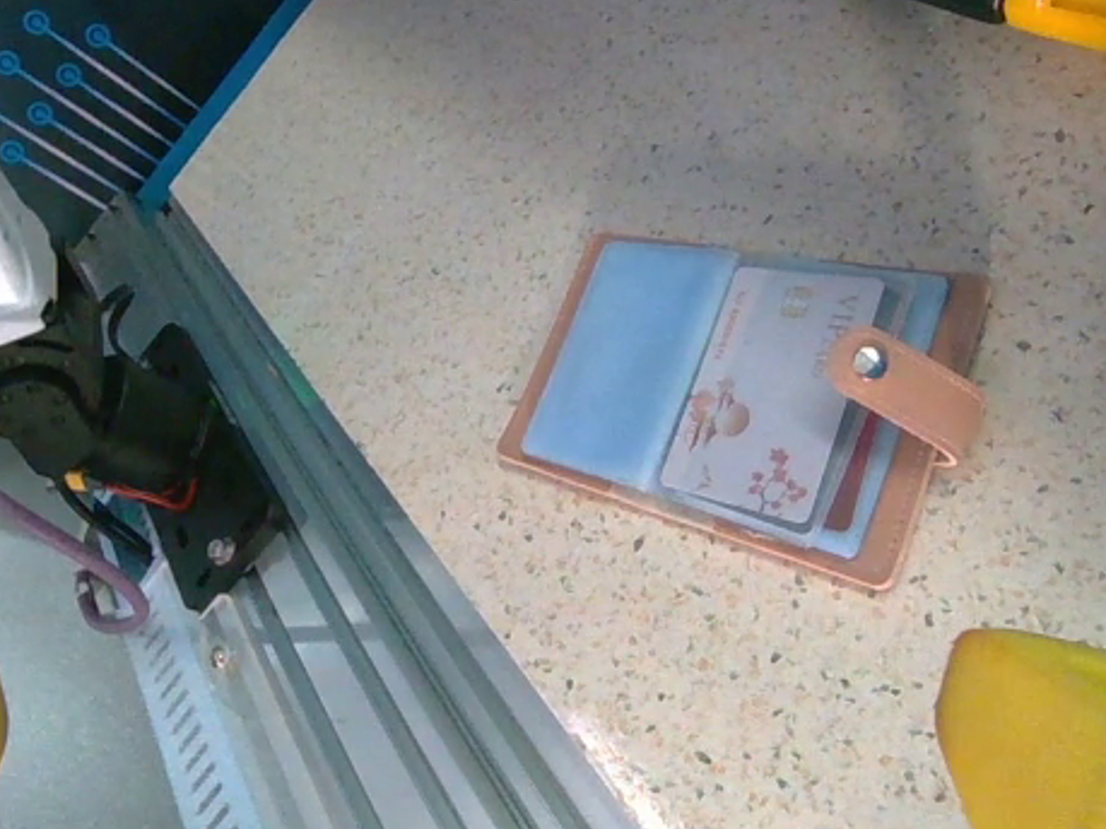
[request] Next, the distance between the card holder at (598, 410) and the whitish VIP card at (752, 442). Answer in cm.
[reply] 6cm.
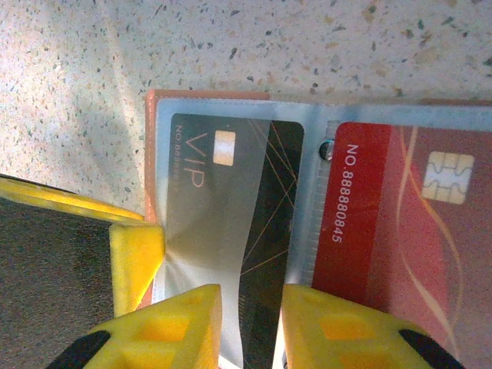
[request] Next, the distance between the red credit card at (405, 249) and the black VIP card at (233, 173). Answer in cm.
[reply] 5cm.
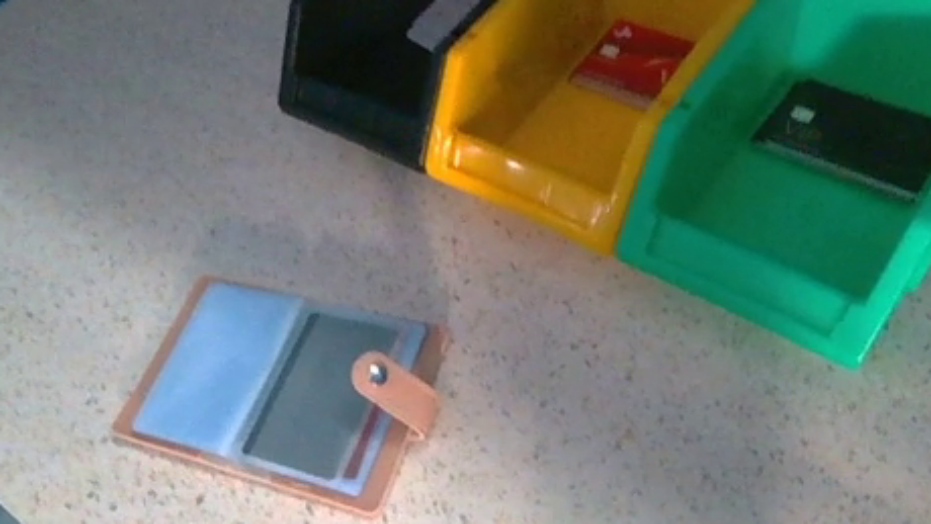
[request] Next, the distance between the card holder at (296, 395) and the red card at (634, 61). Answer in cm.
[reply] 28cm.
